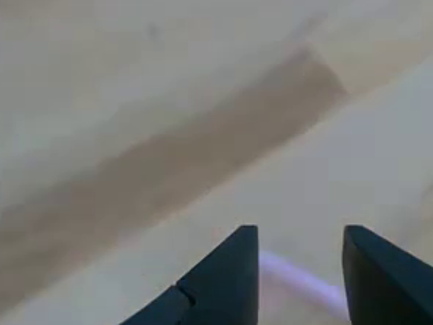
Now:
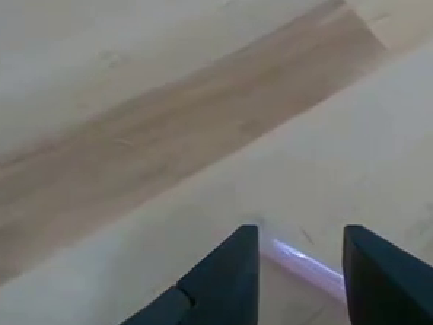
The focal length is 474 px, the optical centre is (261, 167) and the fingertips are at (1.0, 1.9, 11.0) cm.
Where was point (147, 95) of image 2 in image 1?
[150, 140]
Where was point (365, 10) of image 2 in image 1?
[328, 62]
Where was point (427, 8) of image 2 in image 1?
[382, 56]
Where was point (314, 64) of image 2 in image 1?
[286, 109]
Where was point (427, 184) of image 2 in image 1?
[383, 200]
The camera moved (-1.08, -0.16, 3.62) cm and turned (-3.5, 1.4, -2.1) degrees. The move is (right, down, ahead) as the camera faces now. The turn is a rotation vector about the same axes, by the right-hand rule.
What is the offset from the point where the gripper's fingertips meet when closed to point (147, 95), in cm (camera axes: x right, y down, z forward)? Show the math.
Match in image 1: (150, 140)
Lens distortion: small
Without the rotation = (150, 140) rotated by (3.5, -1.4, 2.1) degrees = (139, 106)
Disparity in y = 106 - 95 = 11 px
Pixels from centre = 106 - 167 = -61 px
Depth = (focal length * move down - pixels from centre * move ahead) / disparity = (474 * (-0.16) - (-61) * 3.62) / 11 = (-75.84 - (-220.82)) / 11 = 144.98 / 11 = 13.2 cm
Right of the camera = (x - centre x) * depth / focal length = (147 - 261) * 13.2 / 474 = -3.2 cm
Down from the camera = (y - centre y) * depth / focal length = (95 - 167) * 13.2 / 474 = -2.0 cm
From the fingertips = (right, down, depth) - fingertips = (-3.2, -2.0, 13.2) - (1.0, 1.9, 11.0) = (-4.2, -3.9, 2.2) cm
Is that point where the fingertips would close? no
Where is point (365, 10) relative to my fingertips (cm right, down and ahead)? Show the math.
Match in image 1: (328, 62)
Lens distortion: small
Without the rotation = (328, 62) rotated by (3.5, -1.4, 2.1) degrees = (322, 34)
Disparity in x = 322 - 365 = -43 px
Pixels from centre = 322 - 261 = 61 px
Depth = (focal length * move right - pixels from centre * move ahead) / disparity = (474 * (-1.08) - 61 * 3.62) / (-43) = (-511.92 - 220.82) / (-43) = -732.74 / (-43) = 17.0 cm
Right of the camera = (x - centre x) * depth / focal length = (365 - 261) * 17.0 / 474 = 3.7 cm
Down from the camera = (y - centre y) * depth / focal length = (10 - 167) * 17.0 / 474 = -5.6 cm
From the fingertips = (right, down, depth) - fingertips = (3.7, -5.6, 17.0) - (1.0, 1.9, 11.0) = (2.7, -7.5, 6.0) cm
Is that point where the fingertips would close? no
